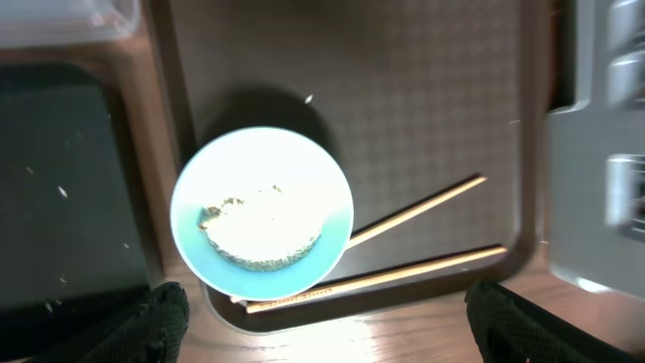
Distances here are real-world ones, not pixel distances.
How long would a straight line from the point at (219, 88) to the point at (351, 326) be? About 23.1 cm.
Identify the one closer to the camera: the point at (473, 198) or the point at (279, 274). The point at (279, 274).
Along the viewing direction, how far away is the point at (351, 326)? About 29.6 cm.
